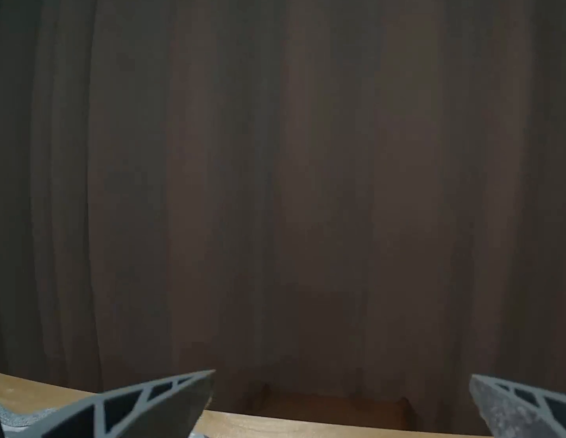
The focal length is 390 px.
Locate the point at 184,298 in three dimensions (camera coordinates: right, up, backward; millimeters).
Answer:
(-250, -193, -963)

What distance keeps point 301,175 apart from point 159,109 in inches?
14.41

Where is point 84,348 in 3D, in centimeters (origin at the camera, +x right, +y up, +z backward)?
(-54.1, -33.7, -101.7)

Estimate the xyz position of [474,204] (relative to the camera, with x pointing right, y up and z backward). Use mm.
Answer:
(413, 40, -791)

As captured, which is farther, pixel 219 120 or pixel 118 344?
pixel 118 344

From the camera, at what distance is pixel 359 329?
2.919 ft

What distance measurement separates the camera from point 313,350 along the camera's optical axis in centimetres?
92.0

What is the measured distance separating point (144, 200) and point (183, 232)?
0.123 m

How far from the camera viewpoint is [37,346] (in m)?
1.053

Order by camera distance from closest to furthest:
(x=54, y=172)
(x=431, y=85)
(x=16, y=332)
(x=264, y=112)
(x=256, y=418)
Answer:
(x=256, y=418)
(x=431, y=85)
(x=264, y=112)
(x=54, y=172)
(x=16, y=332)

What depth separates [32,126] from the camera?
98.7 centimetres

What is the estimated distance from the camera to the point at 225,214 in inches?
36.38

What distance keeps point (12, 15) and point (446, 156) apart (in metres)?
1.179

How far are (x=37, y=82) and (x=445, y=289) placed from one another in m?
1.123

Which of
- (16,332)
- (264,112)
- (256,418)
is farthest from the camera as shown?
(16,332)

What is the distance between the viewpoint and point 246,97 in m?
0.898

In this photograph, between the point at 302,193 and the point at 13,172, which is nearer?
the point at 302,193

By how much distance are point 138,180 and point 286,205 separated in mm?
364

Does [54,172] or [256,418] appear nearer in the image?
[256,418]

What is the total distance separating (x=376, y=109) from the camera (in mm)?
833

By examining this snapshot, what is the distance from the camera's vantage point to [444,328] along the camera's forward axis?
2.742 feet

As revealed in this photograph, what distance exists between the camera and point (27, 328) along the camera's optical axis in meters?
1.055

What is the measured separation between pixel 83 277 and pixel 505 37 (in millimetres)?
1143
